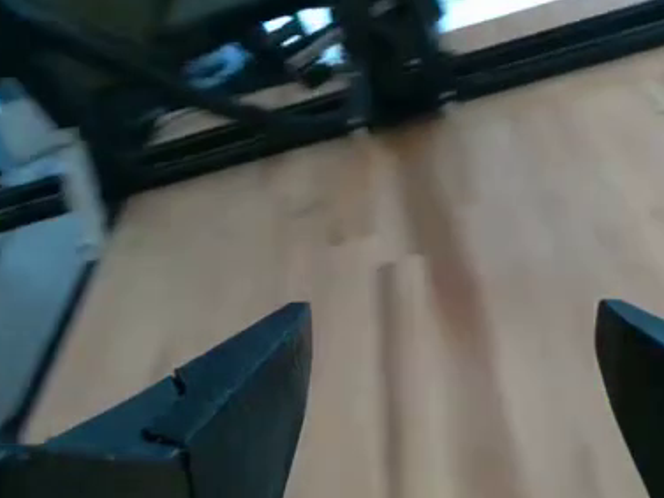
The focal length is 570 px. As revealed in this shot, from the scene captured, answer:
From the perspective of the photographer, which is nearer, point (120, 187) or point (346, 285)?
point (346, 285)

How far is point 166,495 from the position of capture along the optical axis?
0.188 feet

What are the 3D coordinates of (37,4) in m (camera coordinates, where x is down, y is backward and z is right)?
(-0.258, -0.631, -0.306)

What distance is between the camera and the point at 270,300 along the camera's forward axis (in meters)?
0.530

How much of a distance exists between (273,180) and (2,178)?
17.19 inches

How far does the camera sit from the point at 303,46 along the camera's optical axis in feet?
1.497

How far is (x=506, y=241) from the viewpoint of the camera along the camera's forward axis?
0.475m

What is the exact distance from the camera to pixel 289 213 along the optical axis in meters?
0.611

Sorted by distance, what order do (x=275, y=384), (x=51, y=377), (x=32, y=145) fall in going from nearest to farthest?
(x=275, y=384) → (x=51, y=377) → (x=32, y=145)

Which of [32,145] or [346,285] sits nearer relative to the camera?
[346,285]

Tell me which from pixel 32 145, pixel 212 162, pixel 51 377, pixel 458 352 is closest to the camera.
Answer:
pixel 458 352

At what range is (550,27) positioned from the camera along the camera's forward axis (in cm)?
68.6

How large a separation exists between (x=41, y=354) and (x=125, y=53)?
12.89 inches

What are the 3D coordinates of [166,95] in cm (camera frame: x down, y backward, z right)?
(-17.0, -65.3, -18.0)

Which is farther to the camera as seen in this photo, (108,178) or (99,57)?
(108,178)

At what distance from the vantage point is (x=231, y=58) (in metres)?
1.020

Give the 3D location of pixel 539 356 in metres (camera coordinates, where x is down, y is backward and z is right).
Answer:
(0.076, -0.392, 0.147)

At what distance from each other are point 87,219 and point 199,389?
67.4 cm

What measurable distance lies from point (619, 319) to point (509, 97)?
1.887ft

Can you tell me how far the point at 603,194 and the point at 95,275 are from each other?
0.526 m

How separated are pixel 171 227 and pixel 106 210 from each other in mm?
127

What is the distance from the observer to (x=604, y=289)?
40.8cm

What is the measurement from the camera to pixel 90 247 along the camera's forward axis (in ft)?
2.244
